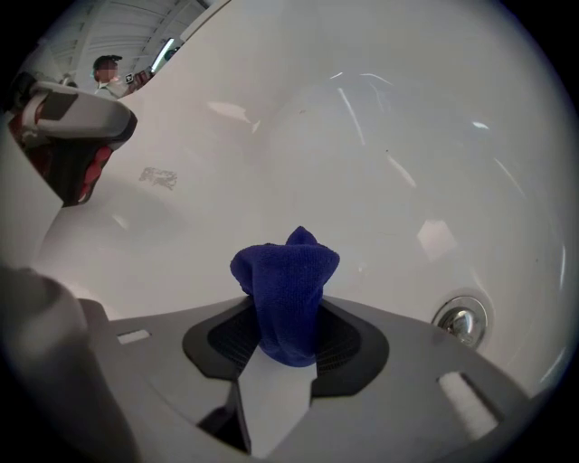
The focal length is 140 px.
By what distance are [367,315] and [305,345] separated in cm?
5.4

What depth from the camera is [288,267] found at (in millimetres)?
80

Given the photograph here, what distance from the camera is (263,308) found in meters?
0.082

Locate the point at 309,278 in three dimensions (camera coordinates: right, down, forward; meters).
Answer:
(0.013, 0.030, 0.080)

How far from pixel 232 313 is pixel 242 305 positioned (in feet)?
0.043

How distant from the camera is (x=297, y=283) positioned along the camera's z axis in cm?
7.8

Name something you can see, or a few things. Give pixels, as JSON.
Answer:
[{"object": "slick bathtub", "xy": [362, 164]}]

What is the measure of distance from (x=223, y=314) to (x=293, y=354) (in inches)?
2.66

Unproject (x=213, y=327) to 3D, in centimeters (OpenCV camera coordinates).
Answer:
(-3.9, 5.1, 5.6)

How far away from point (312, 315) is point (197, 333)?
2.73 inches

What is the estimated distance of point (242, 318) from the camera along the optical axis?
0.249 ft

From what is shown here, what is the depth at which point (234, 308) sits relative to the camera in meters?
0.077

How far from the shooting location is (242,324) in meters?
0.075

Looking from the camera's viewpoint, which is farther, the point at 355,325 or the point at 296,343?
the point at 296,343

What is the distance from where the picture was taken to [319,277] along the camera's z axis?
82 mm

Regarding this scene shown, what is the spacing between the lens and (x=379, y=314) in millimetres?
64
